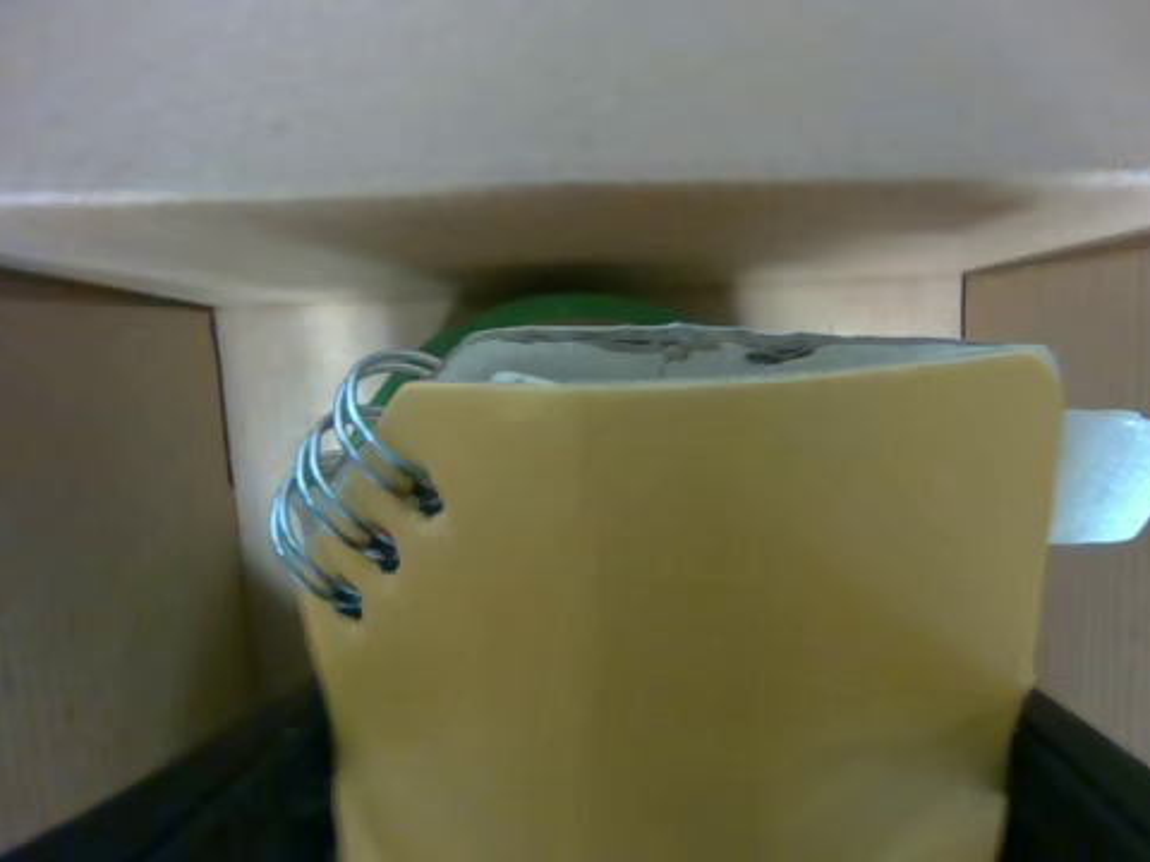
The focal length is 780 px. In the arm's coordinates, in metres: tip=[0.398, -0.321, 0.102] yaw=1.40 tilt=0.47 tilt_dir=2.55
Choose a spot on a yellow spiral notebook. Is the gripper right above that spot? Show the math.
Yellow spiral notebook: pixel (674, 626)
Where the gripper would land: (650, 705)
Offset right in the image ≈ -0.004 m
Offset up in the image ≈ 0.017 m
Image right, in the arm's axes = (cos(yaw), sin(yaw)) = (cos(1.40), sin(1.40)) = (0.170, 0.985)
Image up, in the arm's axes = (-sin(yaw), cos(yaw)) = (-0.985, 0.170)
Move = offset right × image right + offset up × image up = -0.004 × (0.170, 0.985) + 0.017 × (-0.985, 0.170) = (-0.017, -0.001) m
New position = tip + move = (0.398, -0.321) + (-0.017, -0.001) = (0.381, -0.322) m
Distance to move = √((-0.017)² + (-0.001)²) = 0.017 m
Lined up (within 0.02 m)? 0.017 < 0.02, so yes
